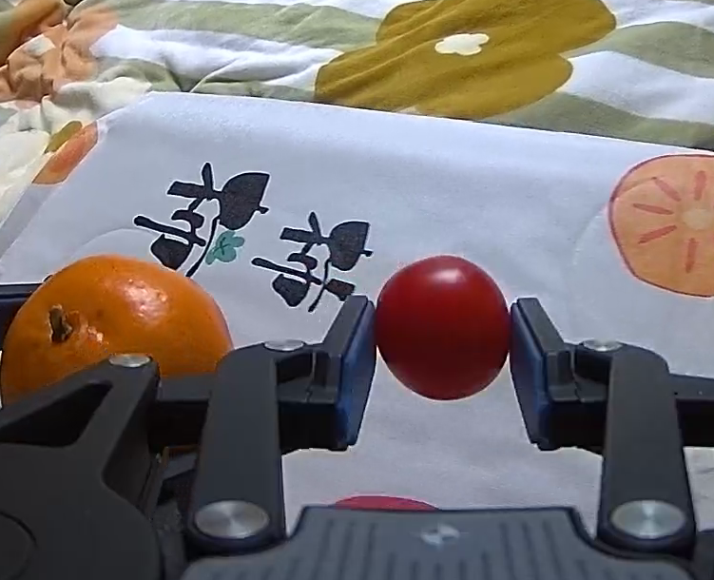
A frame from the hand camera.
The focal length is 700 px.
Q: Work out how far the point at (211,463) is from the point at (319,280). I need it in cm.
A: 23.8 centimetres.
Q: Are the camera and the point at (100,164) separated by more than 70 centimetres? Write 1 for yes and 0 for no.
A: 0
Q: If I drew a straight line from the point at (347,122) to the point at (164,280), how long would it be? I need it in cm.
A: 23.2 centimetres.
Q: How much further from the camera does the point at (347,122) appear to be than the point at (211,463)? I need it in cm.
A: 29.5 centimetres.
